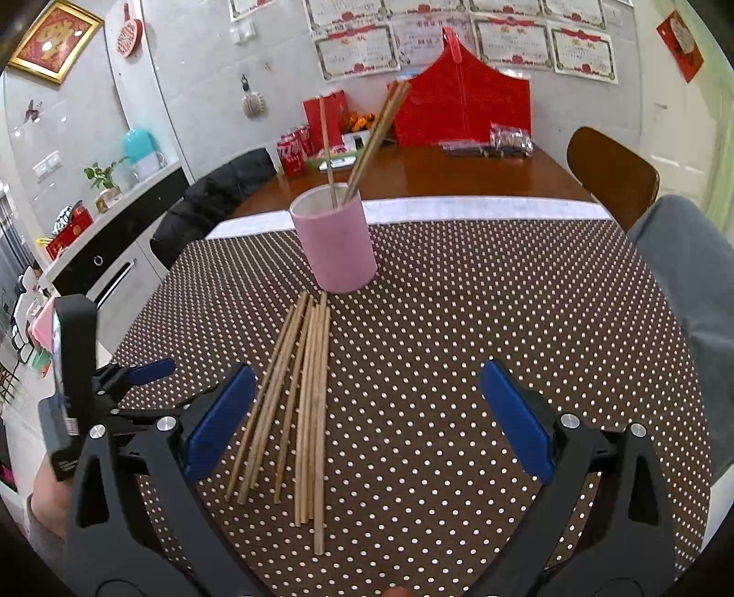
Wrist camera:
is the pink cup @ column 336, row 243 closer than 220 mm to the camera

nope

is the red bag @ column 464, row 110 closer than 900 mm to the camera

yep

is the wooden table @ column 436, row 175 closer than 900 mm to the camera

yep

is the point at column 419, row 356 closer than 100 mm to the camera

nope

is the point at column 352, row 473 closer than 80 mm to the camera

nope

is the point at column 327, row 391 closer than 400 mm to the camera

yep

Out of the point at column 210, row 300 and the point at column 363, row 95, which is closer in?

the point at column 210, row 300

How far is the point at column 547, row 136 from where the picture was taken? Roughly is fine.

around 775 mm

